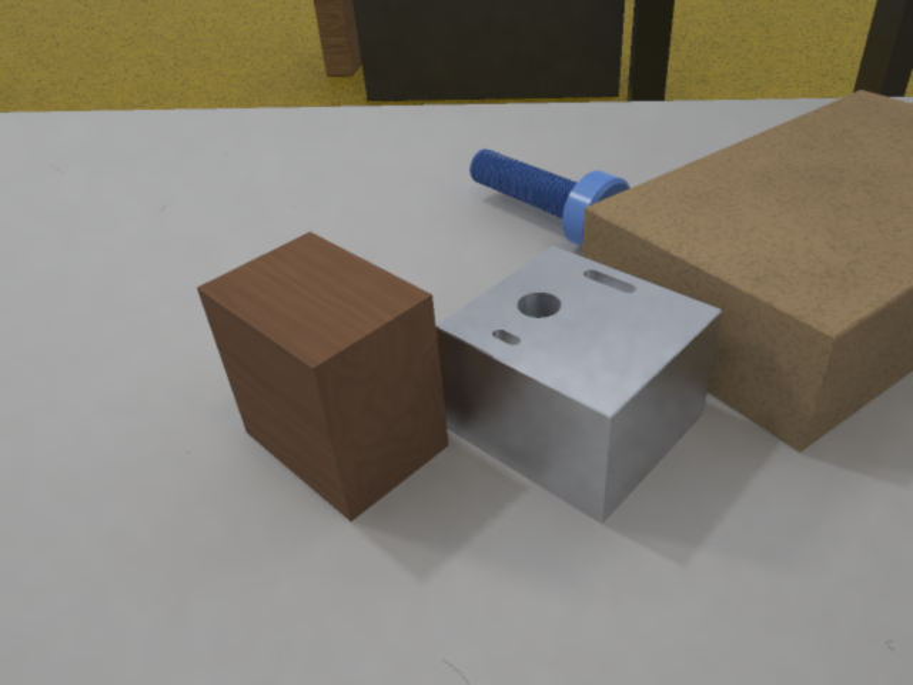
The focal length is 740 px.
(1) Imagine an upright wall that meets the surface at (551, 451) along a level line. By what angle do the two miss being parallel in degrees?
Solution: About 0 deg
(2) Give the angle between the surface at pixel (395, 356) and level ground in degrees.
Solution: About 90 deg
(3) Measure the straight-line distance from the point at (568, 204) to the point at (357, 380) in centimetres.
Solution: About 18 cm
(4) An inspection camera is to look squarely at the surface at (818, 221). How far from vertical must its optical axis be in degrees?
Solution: About 0 deg
